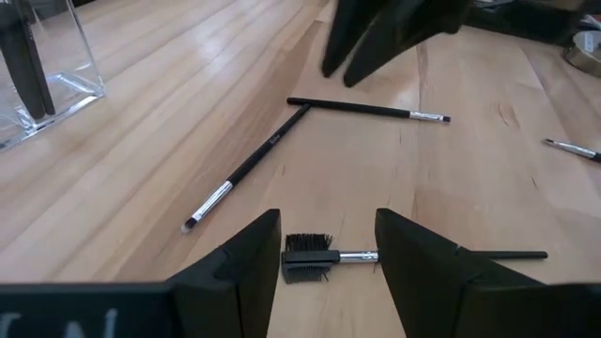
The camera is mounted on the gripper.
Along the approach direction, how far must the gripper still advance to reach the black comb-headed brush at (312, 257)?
3.6 centimetres.
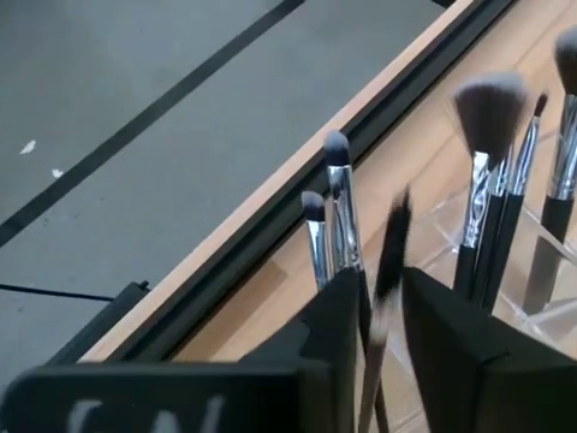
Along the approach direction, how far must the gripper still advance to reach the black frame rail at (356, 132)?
16.5 centimetres.
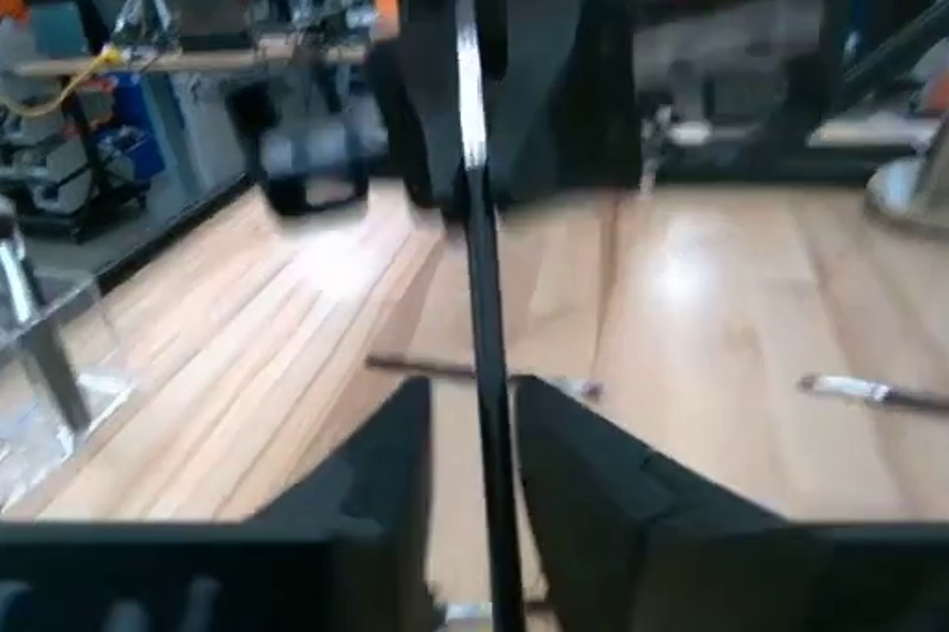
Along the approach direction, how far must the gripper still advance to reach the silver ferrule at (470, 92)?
5.7 centimetres.
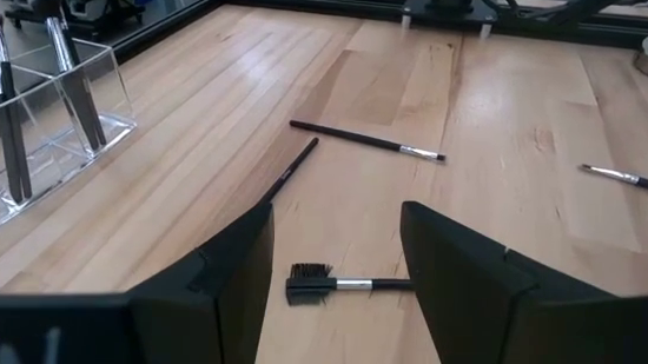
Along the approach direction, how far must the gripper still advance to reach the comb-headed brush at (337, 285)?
8.9 centimetres.
